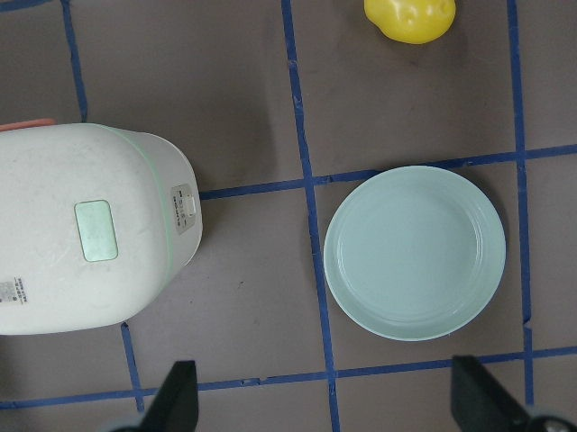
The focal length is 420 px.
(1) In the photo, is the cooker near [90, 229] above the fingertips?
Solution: Yes.
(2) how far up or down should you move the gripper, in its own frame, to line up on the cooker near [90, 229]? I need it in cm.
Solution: You'd move 3.4 cm up.
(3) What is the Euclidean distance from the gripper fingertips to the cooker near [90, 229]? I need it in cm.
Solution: 22.5 cm from the fingertips.
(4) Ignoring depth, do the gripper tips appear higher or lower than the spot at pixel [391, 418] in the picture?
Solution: The gripper tips are higher in the picture.
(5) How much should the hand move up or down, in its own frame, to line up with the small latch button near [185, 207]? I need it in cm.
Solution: It's 4.5 cm up in the gripper's frame.
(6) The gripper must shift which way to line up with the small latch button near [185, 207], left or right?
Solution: The small latch button near [185, 207]? left.
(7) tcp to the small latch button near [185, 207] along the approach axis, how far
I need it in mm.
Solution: Approximately 234 mm.
